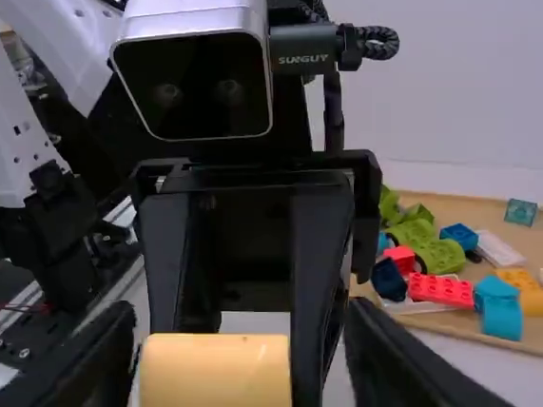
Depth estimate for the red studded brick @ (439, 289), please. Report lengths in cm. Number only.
41.1
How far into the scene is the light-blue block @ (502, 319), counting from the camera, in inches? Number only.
14.6
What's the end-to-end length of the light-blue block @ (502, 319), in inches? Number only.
2.5
